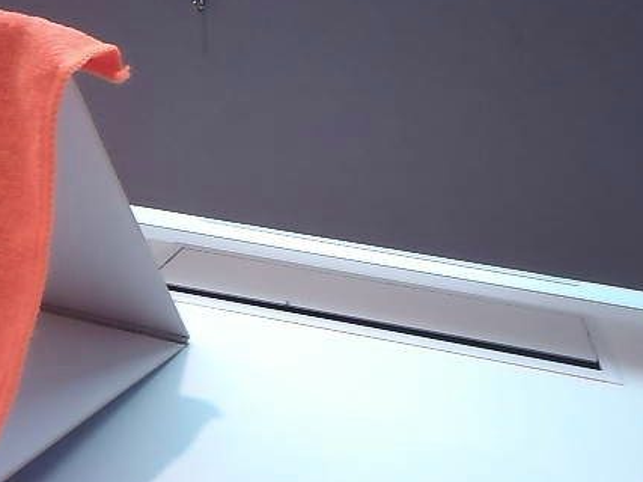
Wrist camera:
Which one is farther, camera-wise: the spot at pixel (146, 469) or the spot at pixel (0, 77)?
the spot at pixel (146, 469)
Which one is farther, camera-wise: the spot at pixel (57, 166) or the spot at pixel (532, 305)?
the spot at pixel (532, 305)
Which one is farther, camera-wise: the spot at pixel (401, 448) or the spot at pixel (502, 280)?
the spot at pixel (502, 280)
Tell me the distance from the viewpoint to the spot at pixel (414, 17).
22.5 in
Using depth, how far is the spot at pixel (0, 77) from the spot at pixel (146, 469)?
8.2 in
